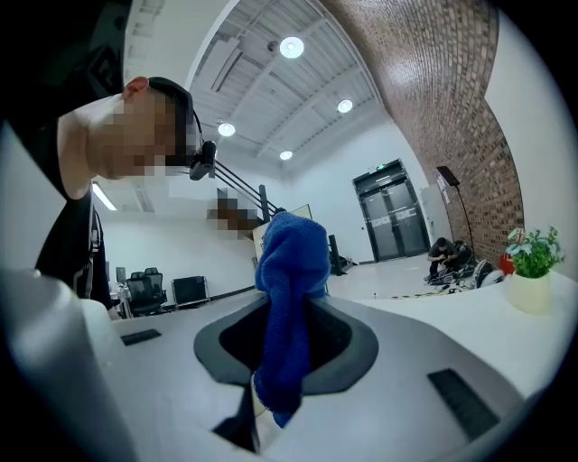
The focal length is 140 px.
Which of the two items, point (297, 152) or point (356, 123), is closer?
point (356, 123)

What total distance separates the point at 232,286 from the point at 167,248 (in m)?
2.225

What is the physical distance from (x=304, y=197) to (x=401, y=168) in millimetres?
4059

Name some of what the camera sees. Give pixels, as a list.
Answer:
- blue cloth (290,306)

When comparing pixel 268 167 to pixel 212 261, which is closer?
pixel 212 261

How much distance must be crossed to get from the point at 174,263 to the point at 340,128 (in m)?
7.523

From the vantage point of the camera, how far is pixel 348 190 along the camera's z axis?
491.7 centimetres

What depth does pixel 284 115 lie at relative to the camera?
435.1cm

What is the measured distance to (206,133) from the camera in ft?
13.687

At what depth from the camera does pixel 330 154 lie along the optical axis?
530.9cm

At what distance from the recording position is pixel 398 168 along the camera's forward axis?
11.939 ft

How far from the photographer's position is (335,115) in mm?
4555

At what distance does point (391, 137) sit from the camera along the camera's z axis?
141.19 inches

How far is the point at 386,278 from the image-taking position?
252.6cm

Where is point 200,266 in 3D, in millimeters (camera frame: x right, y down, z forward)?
(-2559, 1122, 3480)

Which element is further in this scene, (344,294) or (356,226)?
(356,226)

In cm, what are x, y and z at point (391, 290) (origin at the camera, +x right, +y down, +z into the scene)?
(176.9, 107.8, 192.3)

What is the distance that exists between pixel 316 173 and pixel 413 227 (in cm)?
433.6
